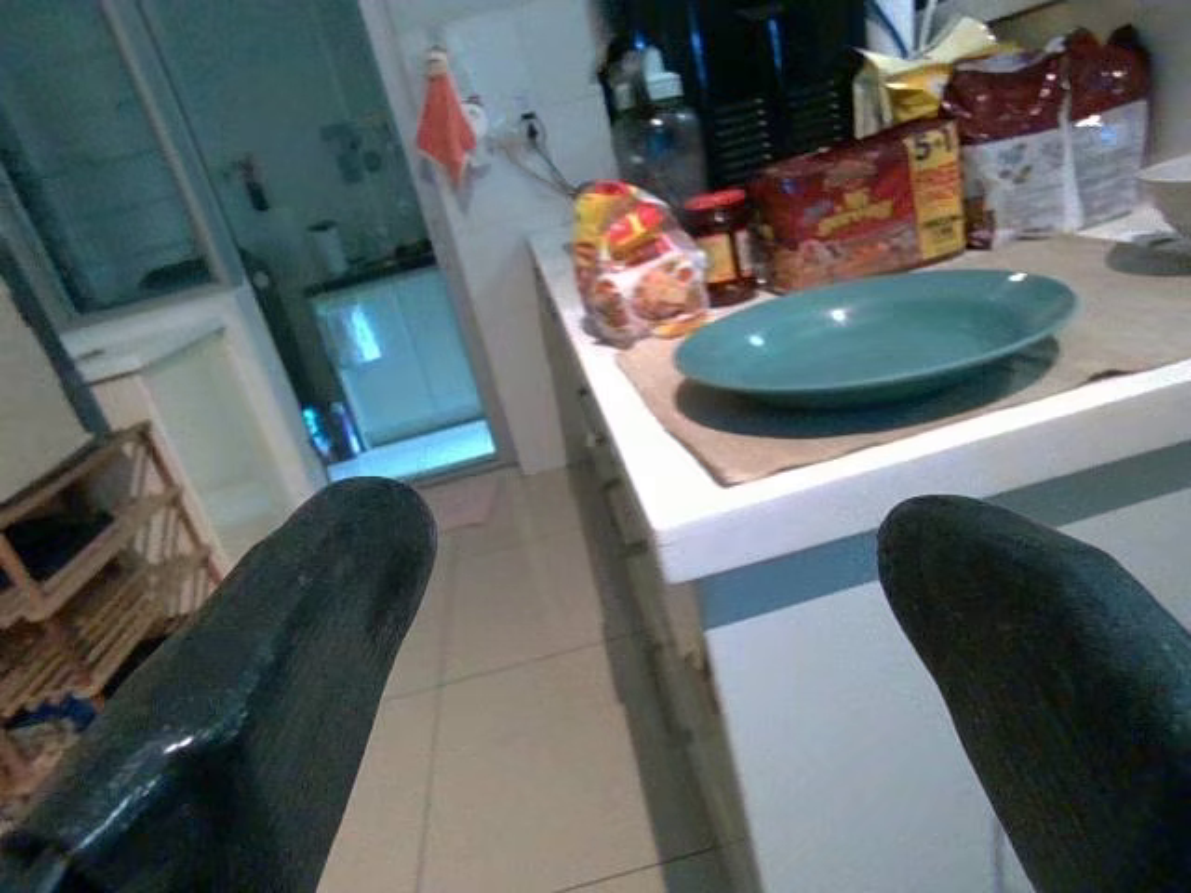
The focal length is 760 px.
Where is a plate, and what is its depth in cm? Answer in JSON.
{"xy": [829, 348], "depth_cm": 50.6}
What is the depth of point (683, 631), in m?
0.432
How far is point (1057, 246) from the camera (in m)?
0.613
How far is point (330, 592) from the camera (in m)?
0.072
